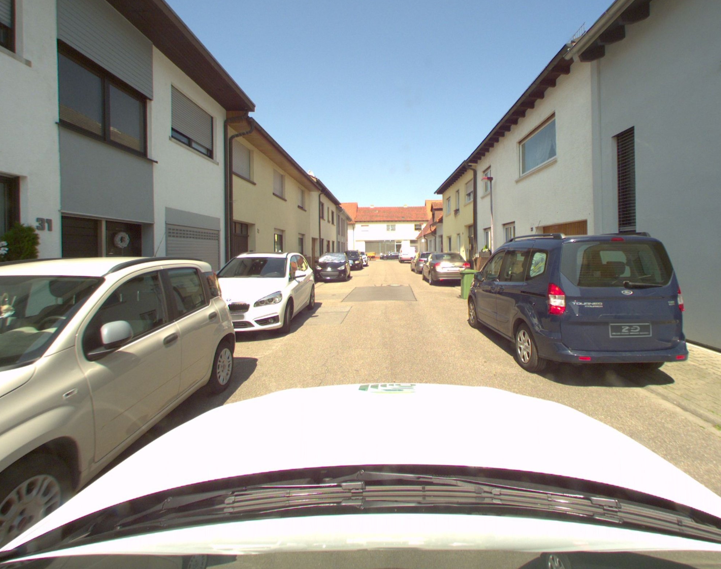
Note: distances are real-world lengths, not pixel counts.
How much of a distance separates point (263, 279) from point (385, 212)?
55322 millimetres

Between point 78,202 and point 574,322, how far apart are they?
724 cm

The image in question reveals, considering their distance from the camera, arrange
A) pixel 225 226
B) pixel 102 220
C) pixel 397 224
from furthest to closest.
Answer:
pixel 397 224, pixel 225 226, pixel 102 220

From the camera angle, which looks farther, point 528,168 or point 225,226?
point 528,168

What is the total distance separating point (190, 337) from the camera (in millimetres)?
3384

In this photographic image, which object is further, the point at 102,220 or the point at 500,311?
the point at 102,220

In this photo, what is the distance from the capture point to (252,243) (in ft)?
44.7

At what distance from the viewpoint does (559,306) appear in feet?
12.9

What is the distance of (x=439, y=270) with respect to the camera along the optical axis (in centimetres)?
1469

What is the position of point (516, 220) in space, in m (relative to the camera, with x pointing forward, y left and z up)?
(12.34, -5.74, 2.30)

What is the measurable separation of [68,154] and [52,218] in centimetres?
102

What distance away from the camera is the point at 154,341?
291 centimetres

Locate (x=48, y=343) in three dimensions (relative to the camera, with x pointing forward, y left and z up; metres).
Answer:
(2.16, 1.75, -0.32)

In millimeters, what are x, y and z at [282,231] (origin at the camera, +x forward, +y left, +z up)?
(17630, 3803, 2625)

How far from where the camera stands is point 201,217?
9.53 m

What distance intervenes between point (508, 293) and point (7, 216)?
7.14 m

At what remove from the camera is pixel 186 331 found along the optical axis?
3382mm

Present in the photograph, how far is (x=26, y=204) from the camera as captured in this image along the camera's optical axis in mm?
5044

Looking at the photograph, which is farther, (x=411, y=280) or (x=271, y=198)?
(x=411, y=280)

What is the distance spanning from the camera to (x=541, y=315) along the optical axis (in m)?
4.11

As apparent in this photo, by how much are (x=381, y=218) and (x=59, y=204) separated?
55.3 m

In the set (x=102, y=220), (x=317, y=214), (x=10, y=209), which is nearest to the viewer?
(x=10, y=209)

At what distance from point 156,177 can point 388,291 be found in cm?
818
